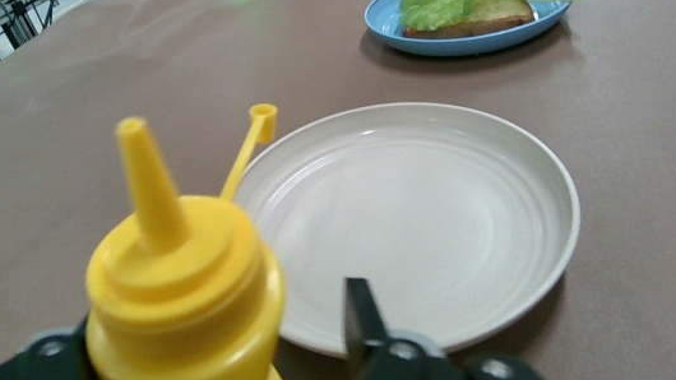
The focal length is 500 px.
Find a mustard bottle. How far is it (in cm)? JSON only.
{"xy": [188, 290], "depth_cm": 9.8}
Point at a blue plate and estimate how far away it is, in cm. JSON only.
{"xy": [383, 22], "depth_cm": 52.5}
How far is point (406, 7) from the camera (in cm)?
50.7
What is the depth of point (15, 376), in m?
0.11
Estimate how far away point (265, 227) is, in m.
0.31
